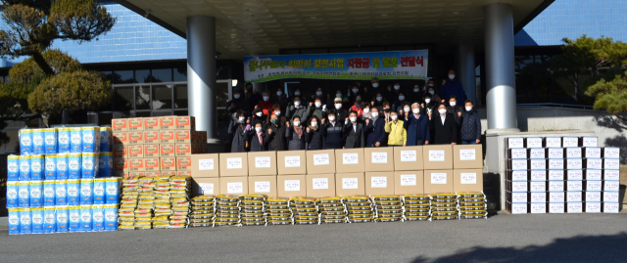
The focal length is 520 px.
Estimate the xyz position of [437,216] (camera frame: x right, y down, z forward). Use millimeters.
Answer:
(2261, 1555, 9547)

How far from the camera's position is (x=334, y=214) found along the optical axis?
954 centimetres

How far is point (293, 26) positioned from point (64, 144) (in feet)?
25.5

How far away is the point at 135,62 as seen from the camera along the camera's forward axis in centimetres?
2225

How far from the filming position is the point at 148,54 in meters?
21.8

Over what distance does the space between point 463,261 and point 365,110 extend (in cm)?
688

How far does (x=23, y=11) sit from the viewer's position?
1331 cm

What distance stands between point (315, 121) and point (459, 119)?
3373mm

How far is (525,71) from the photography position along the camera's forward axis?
2230 centimetres

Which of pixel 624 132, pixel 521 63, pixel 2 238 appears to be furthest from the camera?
pixel 521 63

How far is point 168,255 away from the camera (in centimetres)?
711

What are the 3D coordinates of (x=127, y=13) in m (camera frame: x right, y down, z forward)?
(-7.74, -4.94, 21.81)

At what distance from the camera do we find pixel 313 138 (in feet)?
38.3

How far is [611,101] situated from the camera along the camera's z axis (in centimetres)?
1327

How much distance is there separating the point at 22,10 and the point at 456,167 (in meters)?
11.3

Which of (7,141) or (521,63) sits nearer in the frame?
(7,141)

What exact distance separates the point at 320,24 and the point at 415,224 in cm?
817

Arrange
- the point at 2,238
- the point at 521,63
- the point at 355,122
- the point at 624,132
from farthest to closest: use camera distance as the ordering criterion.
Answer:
the point at 521,63
the point at 624,132
the point at 355,122
the point at 2,238

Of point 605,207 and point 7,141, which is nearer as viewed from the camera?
point 605,207

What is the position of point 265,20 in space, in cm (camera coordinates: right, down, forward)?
(-135, -318, 1488)

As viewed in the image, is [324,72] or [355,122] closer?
[355,122]

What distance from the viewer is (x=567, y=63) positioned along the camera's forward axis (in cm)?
1855

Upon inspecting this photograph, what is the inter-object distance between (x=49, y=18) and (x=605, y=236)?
45.2ft
